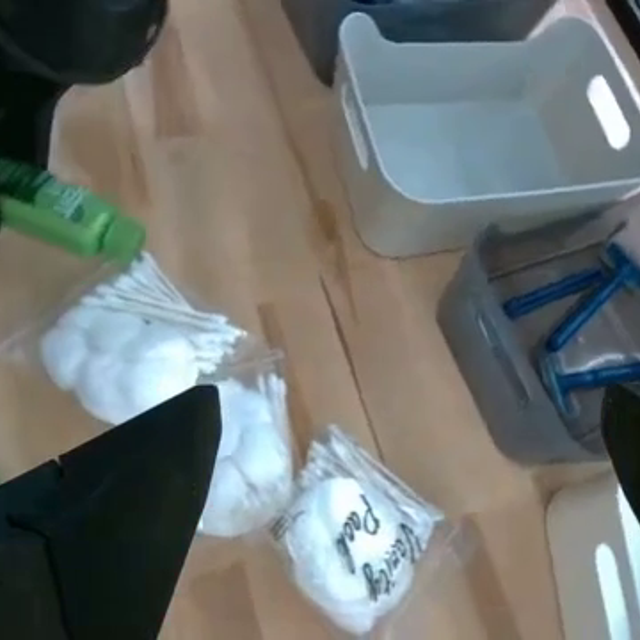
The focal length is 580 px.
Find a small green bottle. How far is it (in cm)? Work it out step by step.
Position in the image: (50, 210)
Edge pixels: (50, 243), (76, 185)
Span in the image = √((76 - 50)² + (243 - 185)²) = 64 px
Physical span ≈ 3.3 cm
Depth = focal length × physical span / span in the image = 580 × 3.3 / 64 = 29.9 cm
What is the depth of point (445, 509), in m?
0.333
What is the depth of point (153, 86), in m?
0.391
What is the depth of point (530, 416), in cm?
30.2
